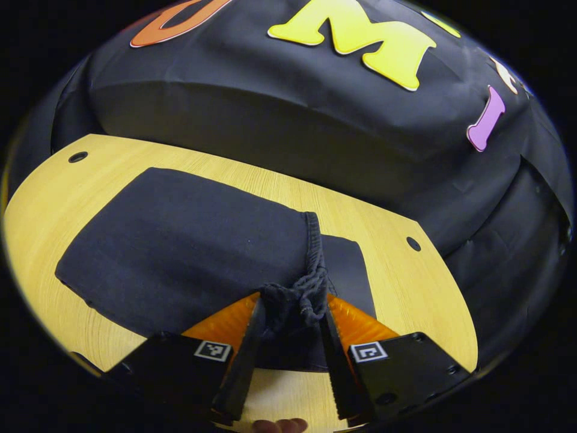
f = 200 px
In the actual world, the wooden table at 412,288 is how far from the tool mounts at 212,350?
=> 35.5 cm
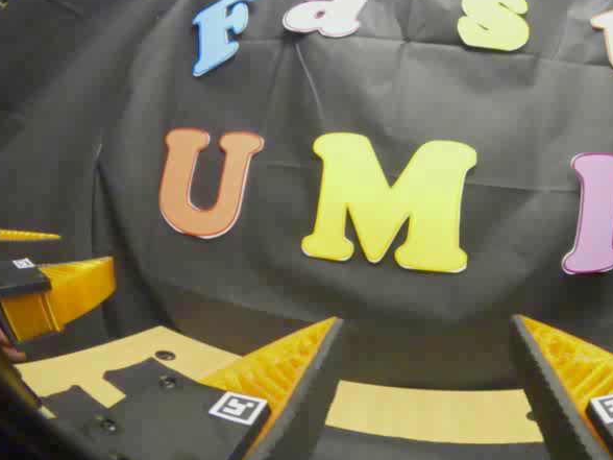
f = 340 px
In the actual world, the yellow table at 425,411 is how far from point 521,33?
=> 108.8 cm
